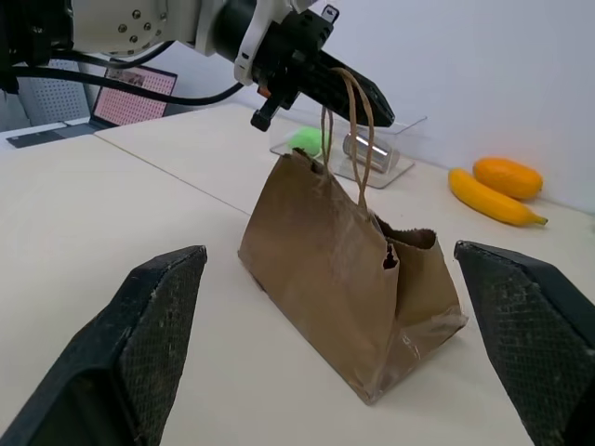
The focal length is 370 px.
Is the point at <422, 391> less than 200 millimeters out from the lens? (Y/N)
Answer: N
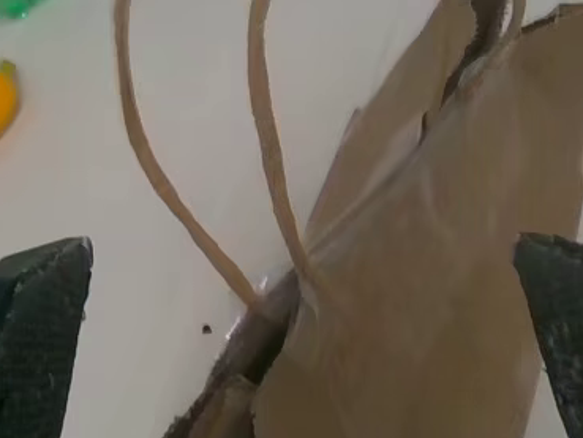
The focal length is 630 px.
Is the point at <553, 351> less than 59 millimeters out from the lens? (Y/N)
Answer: N
